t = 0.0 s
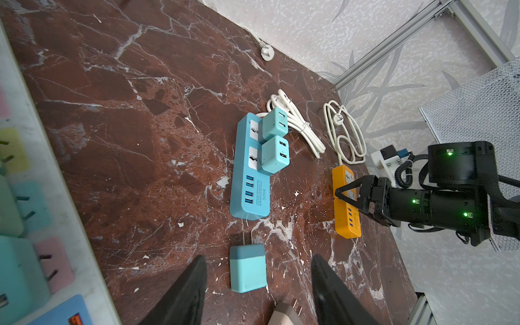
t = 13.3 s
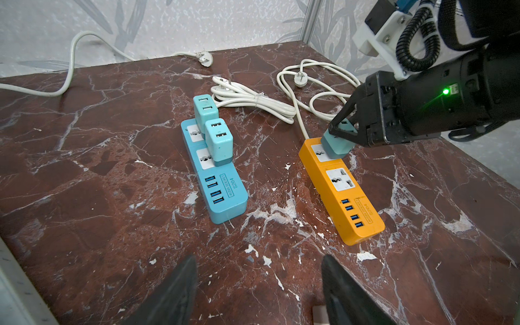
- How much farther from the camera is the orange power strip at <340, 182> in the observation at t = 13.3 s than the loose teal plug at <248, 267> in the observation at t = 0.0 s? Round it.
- 5 centimetres
